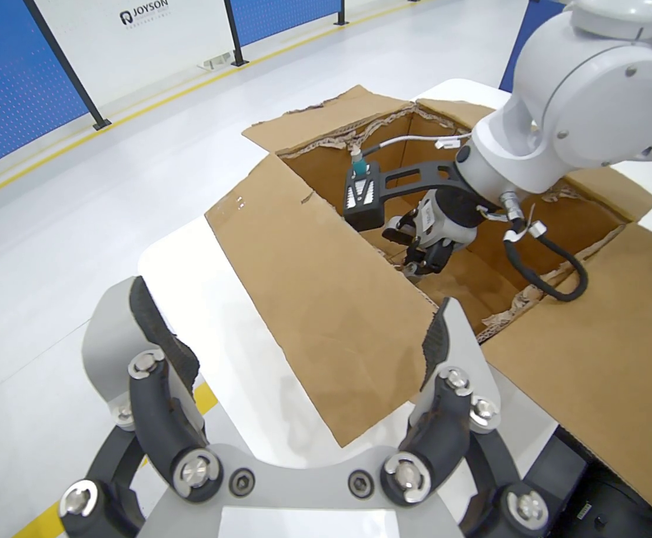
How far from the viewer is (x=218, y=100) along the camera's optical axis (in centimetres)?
221.8

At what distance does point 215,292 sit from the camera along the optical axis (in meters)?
0.411

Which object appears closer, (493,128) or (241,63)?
(493,128)

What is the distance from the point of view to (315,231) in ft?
0.912

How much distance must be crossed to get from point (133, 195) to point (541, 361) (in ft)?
6.291

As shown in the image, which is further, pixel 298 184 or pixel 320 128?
pixel 320 128

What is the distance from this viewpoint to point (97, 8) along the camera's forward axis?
1.732m

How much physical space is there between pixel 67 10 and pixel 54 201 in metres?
1.320

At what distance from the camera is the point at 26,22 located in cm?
148.7

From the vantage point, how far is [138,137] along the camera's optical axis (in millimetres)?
1950

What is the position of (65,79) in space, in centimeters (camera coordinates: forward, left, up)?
(181.2, 188.5, 139.6)

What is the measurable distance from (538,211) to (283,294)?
1.050 ft

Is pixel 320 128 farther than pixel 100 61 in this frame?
No

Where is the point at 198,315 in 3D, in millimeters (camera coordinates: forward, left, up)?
(386, 184, -66)

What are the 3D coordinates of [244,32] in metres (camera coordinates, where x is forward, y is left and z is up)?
(2.578, 0.751, 2.203)

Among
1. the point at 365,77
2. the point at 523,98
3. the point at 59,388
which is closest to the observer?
the point at 523,98

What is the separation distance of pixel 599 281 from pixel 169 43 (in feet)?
10.147

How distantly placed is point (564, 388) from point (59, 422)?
1357 mm

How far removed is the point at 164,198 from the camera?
152.1 centimetres

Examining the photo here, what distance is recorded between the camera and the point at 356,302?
232 millimetres

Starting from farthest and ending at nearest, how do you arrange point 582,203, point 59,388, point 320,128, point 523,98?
point 59,388, point 320,128, point 582,203, point 523,98

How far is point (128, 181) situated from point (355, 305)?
196.3 centimetres

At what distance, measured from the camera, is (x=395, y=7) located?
3649mm
